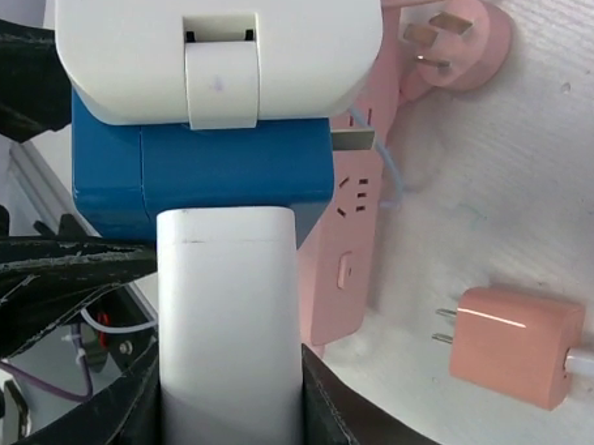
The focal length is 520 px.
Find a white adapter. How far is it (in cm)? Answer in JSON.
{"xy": [206, 48], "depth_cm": 10.0}
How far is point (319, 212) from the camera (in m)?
0.13
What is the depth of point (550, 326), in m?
0.20
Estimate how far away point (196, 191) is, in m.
0.11
